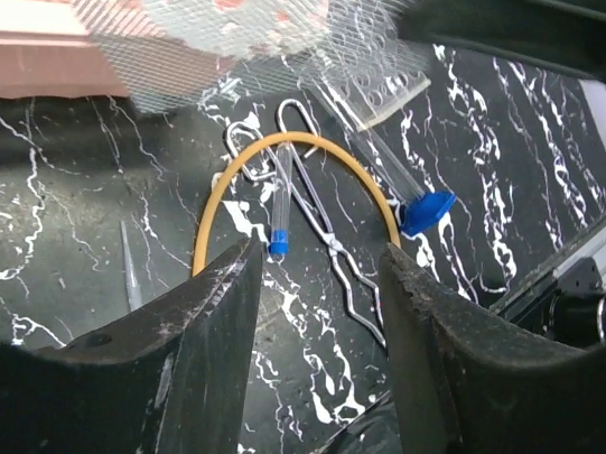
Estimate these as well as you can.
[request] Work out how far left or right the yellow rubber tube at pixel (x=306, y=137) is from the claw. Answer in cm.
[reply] 1.3 centimetres to the left
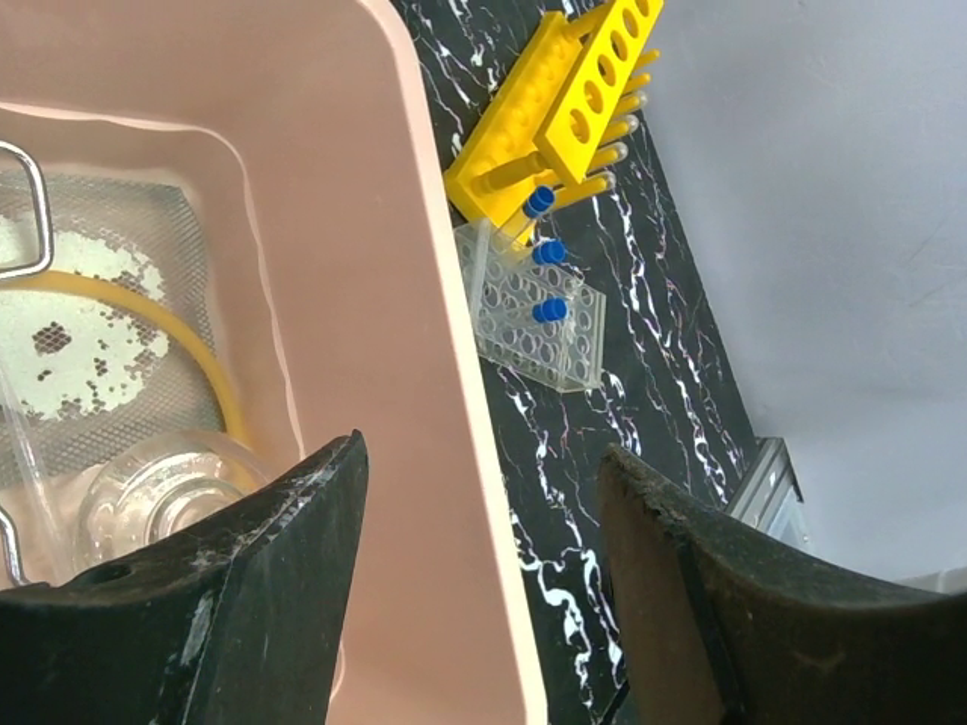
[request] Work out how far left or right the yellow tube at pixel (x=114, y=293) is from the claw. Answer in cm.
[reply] 14.8 centimetres to the left
